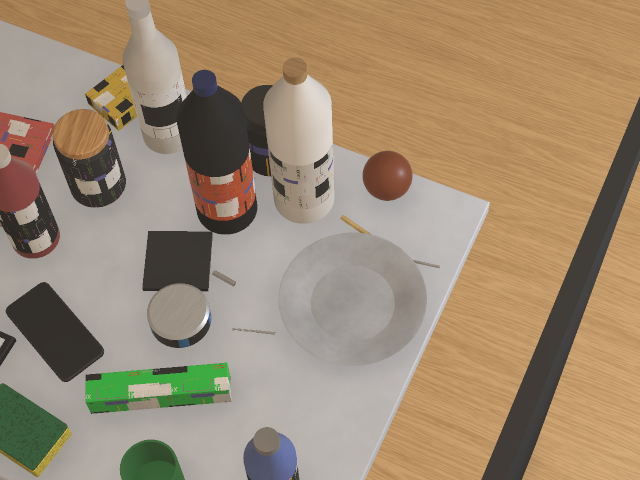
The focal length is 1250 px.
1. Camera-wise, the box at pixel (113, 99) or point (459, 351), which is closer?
In the depth comparison of the box at pixel (113, 99) and point (459, 351), the closer one is the box at pixel (113, 99).
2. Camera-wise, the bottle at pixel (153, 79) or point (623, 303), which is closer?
In the depth comparison of the bottle at pixel (153, 79) and point (623, 303), the closer one is the bottle at pixel (153, 79).
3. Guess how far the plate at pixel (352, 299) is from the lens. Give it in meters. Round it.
The plate at pixel (352, 299) is at a depth of 1.7 m.
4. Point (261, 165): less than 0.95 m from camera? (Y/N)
N
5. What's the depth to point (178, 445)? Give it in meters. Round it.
In this image, the depth of point (178, 445) is roughly 1.6 m.
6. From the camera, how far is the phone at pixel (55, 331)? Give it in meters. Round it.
The phone at pixel (55, 331) has a depth from the camera of 1.7 m.
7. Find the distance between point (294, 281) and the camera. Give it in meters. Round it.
The camera is separated from point (294, 281) by 1.7 m.
